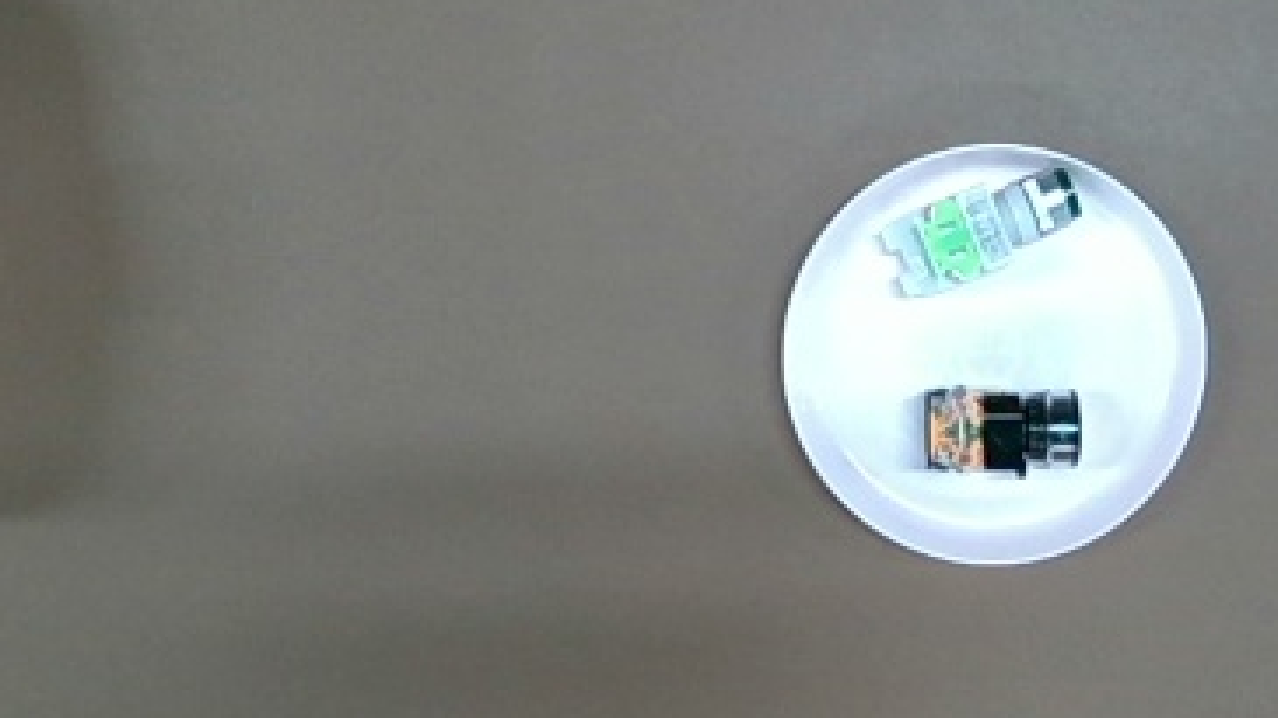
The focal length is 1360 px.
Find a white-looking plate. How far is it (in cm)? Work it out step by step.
Pixel: (1097, 309)
Edge pixels: (786, 353), (1206, 353)
Size in the image = 1206 - 786 = 420 px
True size ≈ 18.3 cm
Distance = focal length × true size / size in the image = 1360 × 18.3 / 420 = 59.3 cm
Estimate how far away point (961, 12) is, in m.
0.594
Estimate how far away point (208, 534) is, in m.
0.626
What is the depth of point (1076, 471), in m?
0.608
